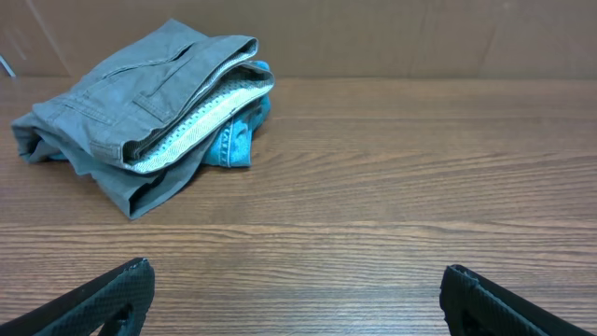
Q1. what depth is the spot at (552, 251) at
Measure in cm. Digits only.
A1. 28.9

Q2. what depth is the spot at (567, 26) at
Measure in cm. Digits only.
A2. 56.3

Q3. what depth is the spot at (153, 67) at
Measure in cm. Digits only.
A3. 36.5

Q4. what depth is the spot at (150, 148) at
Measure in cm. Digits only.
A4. 31.9

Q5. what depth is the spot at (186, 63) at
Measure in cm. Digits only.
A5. 35.0

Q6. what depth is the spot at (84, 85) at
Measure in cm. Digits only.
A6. 34.3

